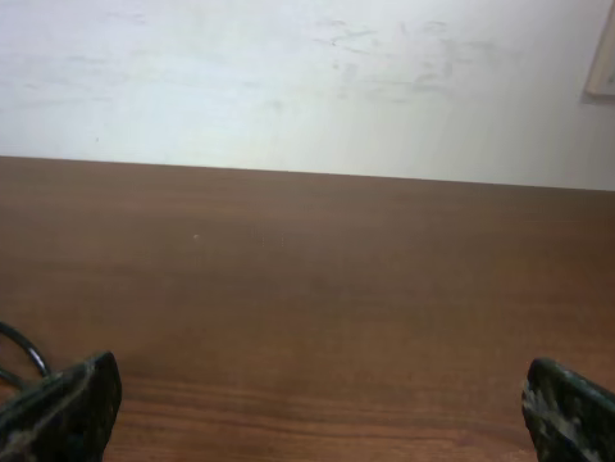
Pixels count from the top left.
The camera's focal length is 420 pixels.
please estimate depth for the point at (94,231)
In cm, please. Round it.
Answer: The distance from the camera to the point at (94,231) is 47 centimetres.
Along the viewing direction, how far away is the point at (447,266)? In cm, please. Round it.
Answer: The point at (447,266) appears at a camera distance of 43 centimetres.
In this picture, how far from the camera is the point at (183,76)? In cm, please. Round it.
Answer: Measured from the camera, the point at (183,76) is 57 centimetres away.
